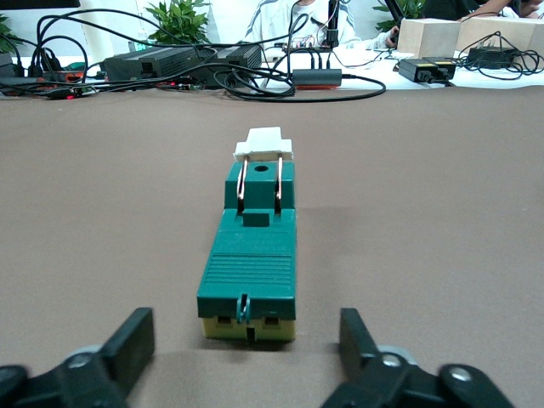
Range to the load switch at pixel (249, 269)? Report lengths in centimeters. 15.5 cm.
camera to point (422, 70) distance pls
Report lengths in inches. 25.6 in.
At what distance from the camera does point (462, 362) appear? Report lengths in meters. 0.144 m.
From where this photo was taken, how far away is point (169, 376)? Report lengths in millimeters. 143 mm.
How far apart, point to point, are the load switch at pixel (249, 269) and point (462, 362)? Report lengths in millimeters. 103 mm.
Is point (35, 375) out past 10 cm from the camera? Yes.
